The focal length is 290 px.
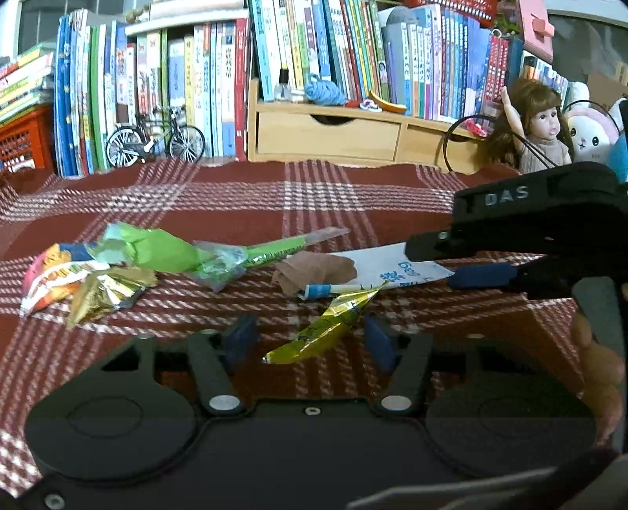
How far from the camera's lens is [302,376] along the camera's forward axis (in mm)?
145

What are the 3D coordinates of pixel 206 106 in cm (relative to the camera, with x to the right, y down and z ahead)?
(-17.1, -22.8, 41.2)

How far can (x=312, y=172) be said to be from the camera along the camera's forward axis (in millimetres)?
394

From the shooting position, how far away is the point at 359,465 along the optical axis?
4.2cm

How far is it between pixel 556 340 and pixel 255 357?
0.23 meters

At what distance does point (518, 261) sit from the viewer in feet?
0.83

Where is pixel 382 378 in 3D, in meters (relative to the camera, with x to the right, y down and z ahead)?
(0.038, 0.072, 0.147)

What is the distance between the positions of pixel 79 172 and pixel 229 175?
0.998ft

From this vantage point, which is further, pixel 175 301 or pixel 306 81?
pixel 306 81

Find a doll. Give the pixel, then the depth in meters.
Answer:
[544,130], 0.354 meters

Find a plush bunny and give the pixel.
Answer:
[591, 133]

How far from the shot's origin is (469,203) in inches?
4.91

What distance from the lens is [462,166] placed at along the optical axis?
486mm

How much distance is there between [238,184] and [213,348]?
281mm

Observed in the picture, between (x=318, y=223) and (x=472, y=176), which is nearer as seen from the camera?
(x=318, y=223)

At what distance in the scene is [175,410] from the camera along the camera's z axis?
53 millimetres

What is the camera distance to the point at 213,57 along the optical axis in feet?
1.22

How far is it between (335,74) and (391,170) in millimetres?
206

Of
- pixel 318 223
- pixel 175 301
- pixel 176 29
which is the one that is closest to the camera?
pixel 175 301

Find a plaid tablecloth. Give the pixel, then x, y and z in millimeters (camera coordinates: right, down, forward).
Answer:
(314, 196), at (2, -57, 329)
